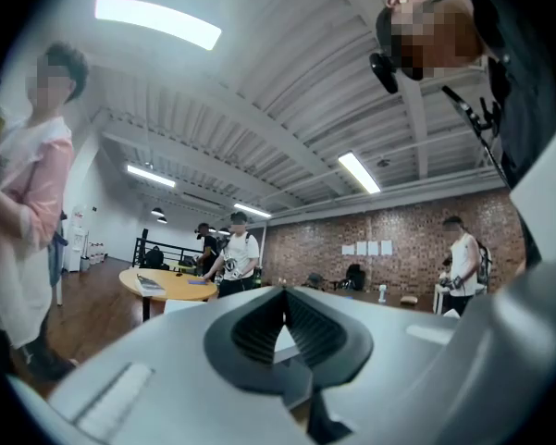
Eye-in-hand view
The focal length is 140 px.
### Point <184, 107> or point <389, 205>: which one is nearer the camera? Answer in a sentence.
Of point <389, 205> and point <184, 107>, the one nearer the lens is point <184, 107>.

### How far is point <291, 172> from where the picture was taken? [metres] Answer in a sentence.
The camera is separated from point <291, 172> by 2.85 m.

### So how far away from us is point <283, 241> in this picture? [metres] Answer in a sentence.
Relative to the camera, point <283, 241> sits at a depth of 4.66 m.

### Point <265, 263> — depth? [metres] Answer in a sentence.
The distance between the lens and point <265, 263> is 5.04 m.

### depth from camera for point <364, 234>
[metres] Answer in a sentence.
Relative to the camera, point <364, 234> sits at a depth of 2.76 m.

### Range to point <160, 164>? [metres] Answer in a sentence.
Judging by eye, point <160, 164> is 2.75 m from the camera.

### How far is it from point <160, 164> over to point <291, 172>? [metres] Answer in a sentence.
The actual distance between point <160, 164> and point <291, 172> is close to 3.30 m.

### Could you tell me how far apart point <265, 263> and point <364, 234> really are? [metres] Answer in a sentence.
The distance from point <265, 263> to point <364, 234> is 3.49 m.

